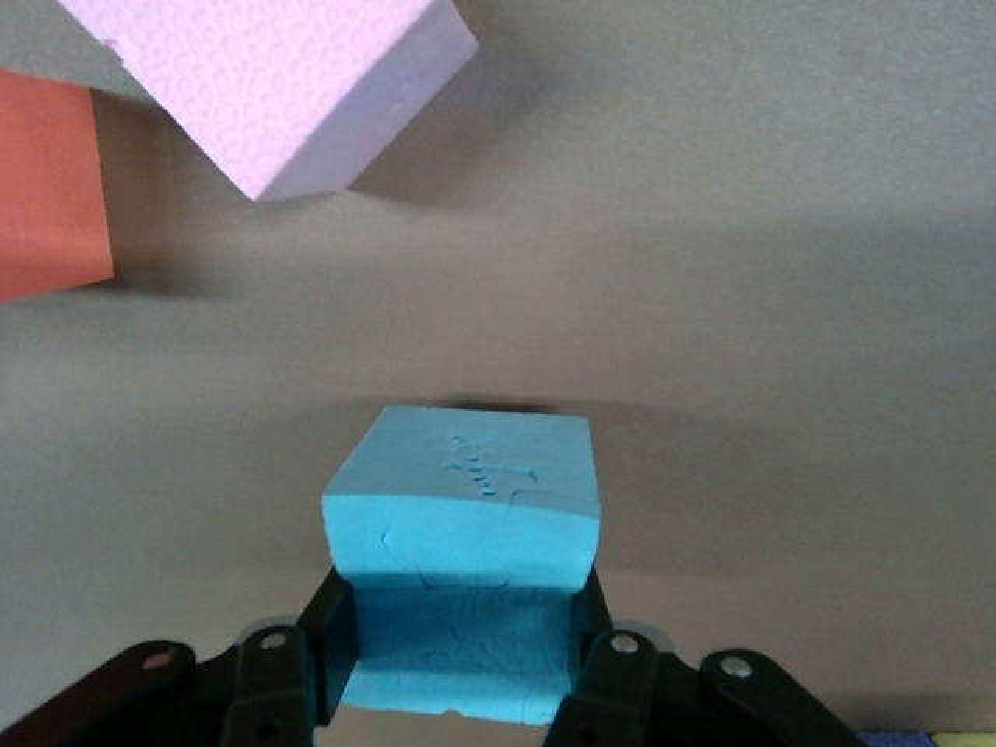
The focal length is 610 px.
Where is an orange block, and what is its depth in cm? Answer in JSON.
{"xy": [53, 217], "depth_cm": 17.7}
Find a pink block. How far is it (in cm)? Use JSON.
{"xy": [291, 92], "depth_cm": 12.3}
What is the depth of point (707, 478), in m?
0.210
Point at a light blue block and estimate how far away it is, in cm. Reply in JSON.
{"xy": [461, 512], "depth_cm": 13.0}
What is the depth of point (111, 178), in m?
0.194
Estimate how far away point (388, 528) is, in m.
0.132
